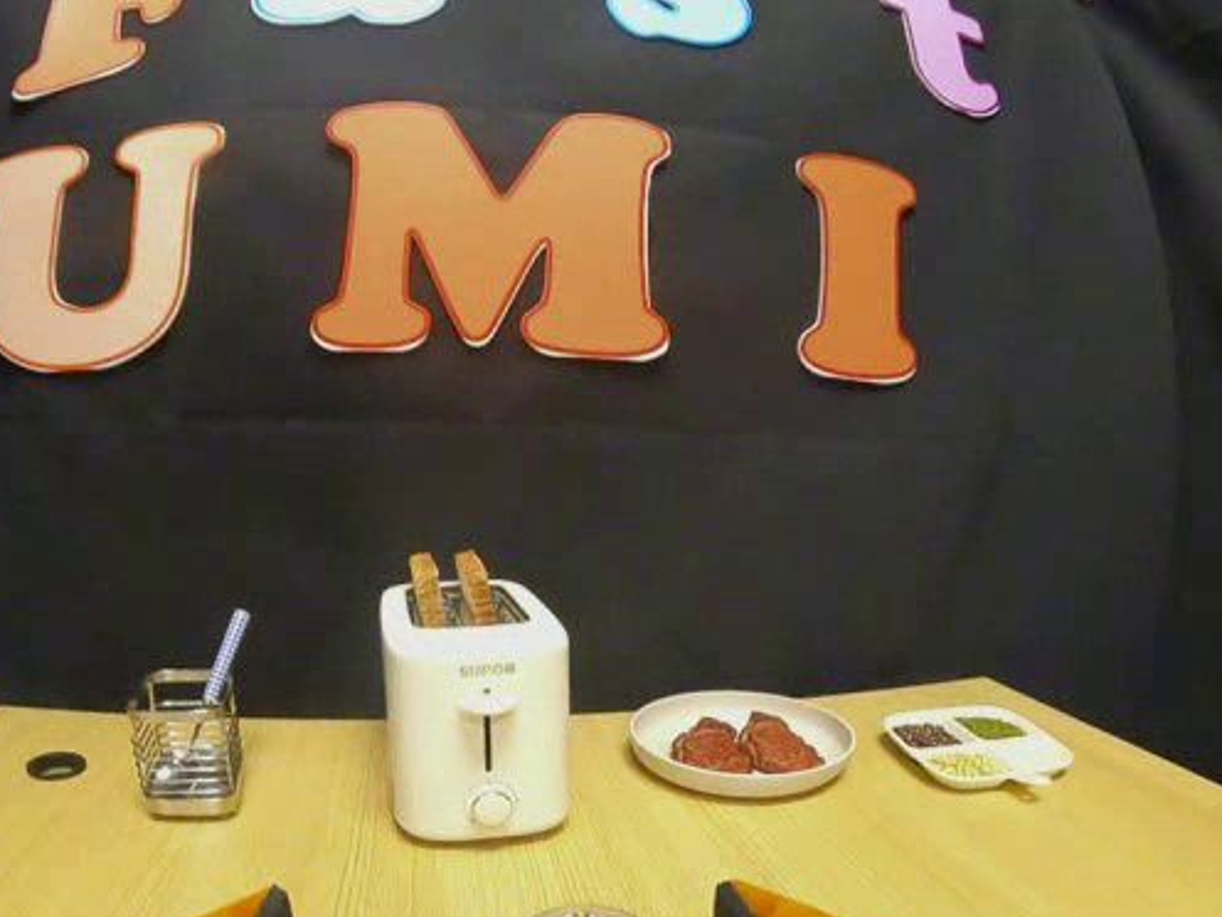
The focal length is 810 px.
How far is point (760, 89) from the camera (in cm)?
74.7
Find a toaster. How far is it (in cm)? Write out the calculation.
Pixel: (476, 676)
Endpoints: (385, 716), (567, 706)
Apparent span = sqrt((567 - 385)**2 + (716 - 706)**2) = 182 px
Real span ~ 11.6 cm
Distance from the camera = focal length * real span / apparent span = 810 * 11.6 / 182 = 51.6 cm
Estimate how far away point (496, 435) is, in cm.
74.3
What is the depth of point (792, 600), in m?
0.82
